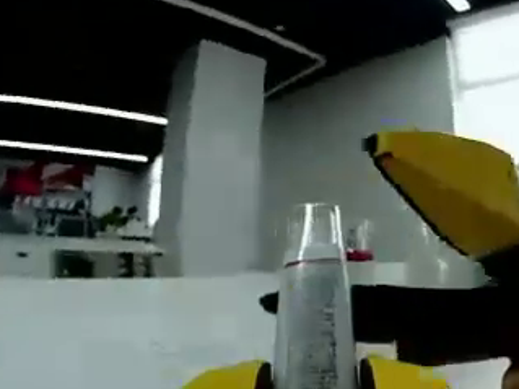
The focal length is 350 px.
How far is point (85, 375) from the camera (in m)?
0.26
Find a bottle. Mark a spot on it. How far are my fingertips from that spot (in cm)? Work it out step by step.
Where the fingertips would meet: at (299, 337), depth: about 12.4 cm
Bottle: at (316, 378), depth: about 9.8 cm
Forward = object depth - fingertip depth = 9.8 - 12.4 = -2.6 cm
Right of the fingertips: about 0.6 cm
Down from the fingertips: about 0.4 cm
Total distance = sqrt(forward^2 + right^2 + down^2) = sqrt((-2.6)^2 + 0.6^2 + 0.4^2) = 2.7 cm
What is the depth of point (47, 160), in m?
4.09
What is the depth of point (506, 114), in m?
2.10
